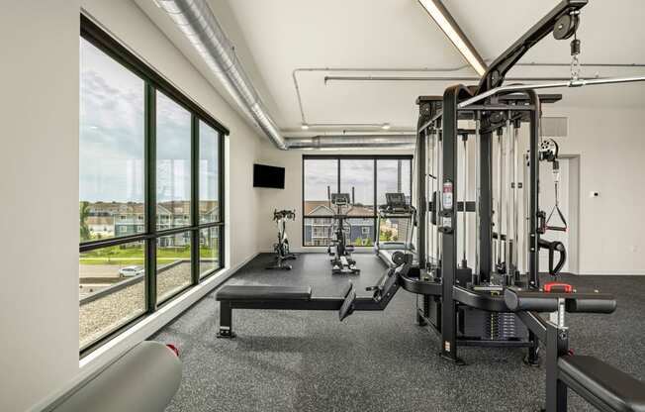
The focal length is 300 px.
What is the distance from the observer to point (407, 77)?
411 cm

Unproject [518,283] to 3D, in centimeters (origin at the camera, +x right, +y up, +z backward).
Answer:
(177, -70, -270)

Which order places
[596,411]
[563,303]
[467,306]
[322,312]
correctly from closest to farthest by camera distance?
[563,303] < [596,411] < [467,306] < [322,312]

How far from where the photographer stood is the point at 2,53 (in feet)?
4.94

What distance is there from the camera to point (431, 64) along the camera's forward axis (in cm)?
375

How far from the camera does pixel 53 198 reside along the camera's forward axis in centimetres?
180

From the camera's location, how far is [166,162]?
3518mm

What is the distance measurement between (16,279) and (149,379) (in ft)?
3.81

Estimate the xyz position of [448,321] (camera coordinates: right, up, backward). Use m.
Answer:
(1.03, -0.94, -2.43)

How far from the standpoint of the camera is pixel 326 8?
8.72 ft

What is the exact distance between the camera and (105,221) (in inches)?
98.3

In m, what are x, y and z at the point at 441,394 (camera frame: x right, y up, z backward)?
(0.80, -1.26, -2.00)

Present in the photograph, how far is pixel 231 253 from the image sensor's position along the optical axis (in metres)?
5.36

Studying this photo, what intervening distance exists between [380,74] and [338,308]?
3.07 metres

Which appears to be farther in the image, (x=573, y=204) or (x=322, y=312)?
(x=573, y=204)

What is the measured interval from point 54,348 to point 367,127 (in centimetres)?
612

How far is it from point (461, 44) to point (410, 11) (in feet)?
2.45

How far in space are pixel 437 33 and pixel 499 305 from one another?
2643 mm

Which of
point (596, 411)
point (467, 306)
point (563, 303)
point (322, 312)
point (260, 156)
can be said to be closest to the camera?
point (563, 303)

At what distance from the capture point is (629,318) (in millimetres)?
3369

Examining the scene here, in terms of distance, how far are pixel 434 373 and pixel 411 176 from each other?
6.20m

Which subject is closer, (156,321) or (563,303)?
(563,303)

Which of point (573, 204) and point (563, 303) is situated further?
point (573, 204)
